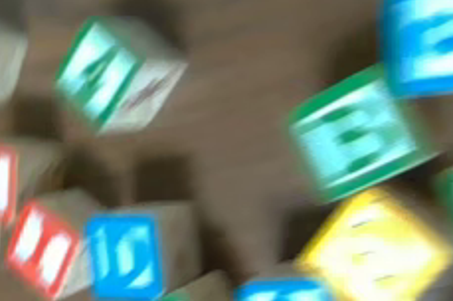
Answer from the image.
- To end up at the wooden cube at x=119, y=72, should the yellow cube at x=374, y=254 be nudged left or right?
A) right B) left
- B)
- Is the yellow cube at x=374, y=254 less wide than 6 cm?
A) Yes B) No
- A)
- For grasp planning: is the width of the wooden cube at x=119, y=72 less than 8 cm?
A) No B) Yes
- B)
